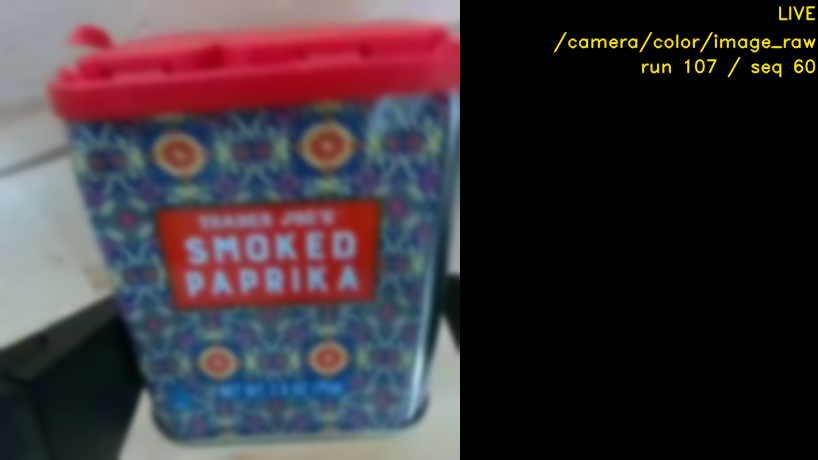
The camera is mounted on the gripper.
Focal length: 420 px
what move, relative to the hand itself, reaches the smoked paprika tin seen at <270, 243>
Should be 1.1 cm to the left, 2.8 cm up and 3.0 cm back.

